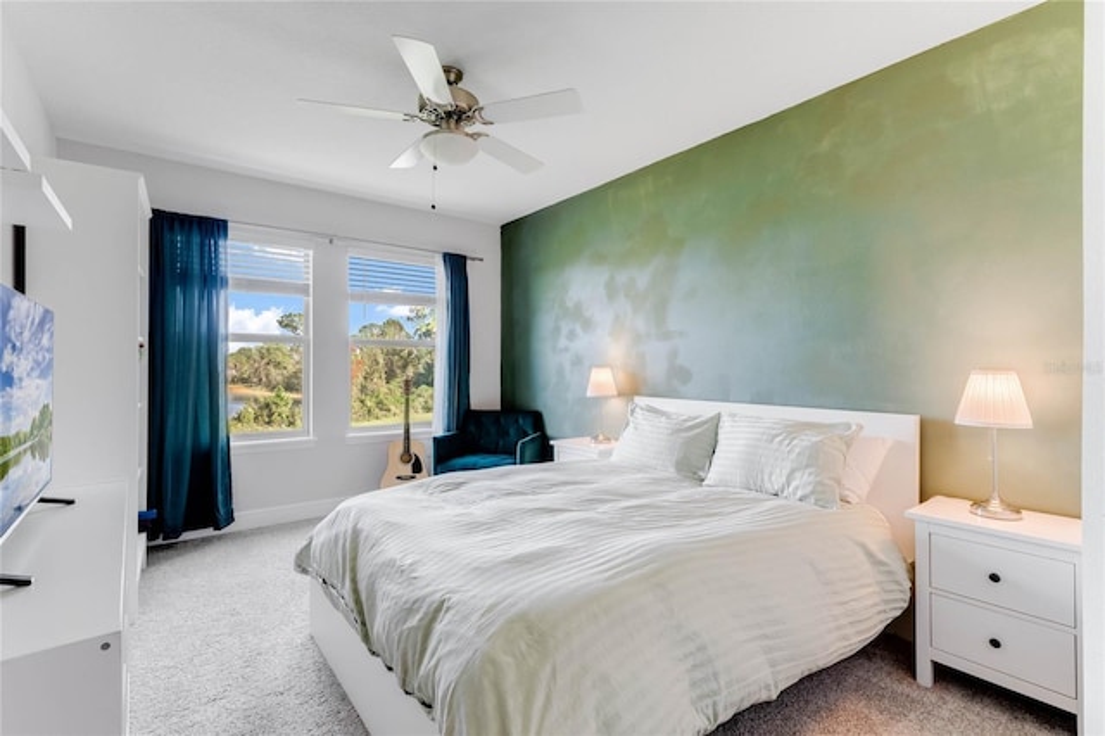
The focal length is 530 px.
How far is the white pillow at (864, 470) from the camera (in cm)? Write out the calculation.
Edge pixels: (878, 436), (846, 503)
Actual size ≈ 34.7 cm
Size in the image = sqrt((878 - 846)^2 + (503 - 436)^2) = 74 px
Distance from the camera = focal length * actual size / size in the image = 530 * 34.7 / 74 = 248.5 cm
